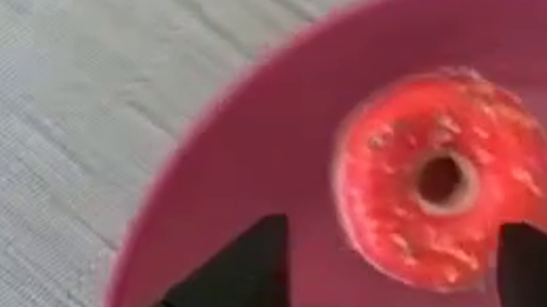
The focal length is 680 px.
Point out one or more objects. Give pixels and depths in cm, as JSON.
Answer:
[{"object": "small red donut", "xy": [442, 175], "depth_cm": 16.3}]

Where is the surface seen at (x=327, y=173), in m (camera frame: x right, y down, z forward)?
(0.014, 0.005, 0.175)

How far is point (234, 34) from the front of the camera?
18.6cm

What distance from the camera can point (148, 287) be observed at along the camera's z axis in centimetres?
17.6

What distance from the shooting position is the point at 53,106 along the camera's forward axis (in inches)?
7.58

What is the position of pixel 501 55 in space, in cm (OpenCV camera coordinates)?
(5.8, -2.5, 16.6)

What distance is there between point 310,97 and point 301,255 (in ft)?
0.139

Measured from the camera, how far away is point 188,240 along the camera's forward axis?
0.175 meters

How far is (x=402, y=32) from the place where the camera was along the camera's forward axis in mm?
159

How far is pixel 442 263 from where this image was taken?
6.32 inches

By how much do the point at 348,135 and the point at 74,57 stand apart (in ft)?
0.260

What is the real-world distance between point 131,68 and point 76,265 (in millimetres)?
56

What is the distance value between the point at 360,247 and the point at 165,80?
2.76 inches

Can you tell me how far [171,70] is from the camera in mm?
189

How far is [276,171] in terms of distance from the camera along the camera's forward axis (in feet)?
0.567
